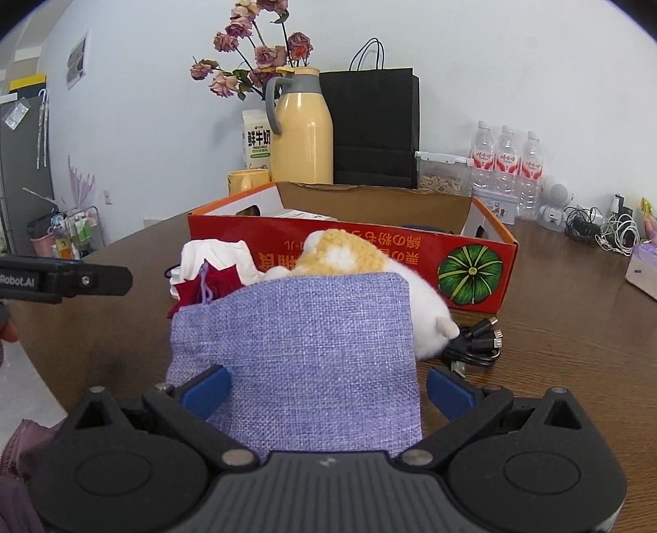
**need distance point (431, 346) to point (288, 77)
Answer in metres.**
0.612 meters.

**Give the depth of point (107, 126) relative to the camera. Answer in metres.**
1.110 meters.

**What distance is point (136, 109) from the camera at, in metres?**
0.992 meters.

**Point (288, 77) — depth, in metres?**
0.520 meters.

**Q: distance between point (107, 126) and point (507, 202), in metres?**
1.799 meters.

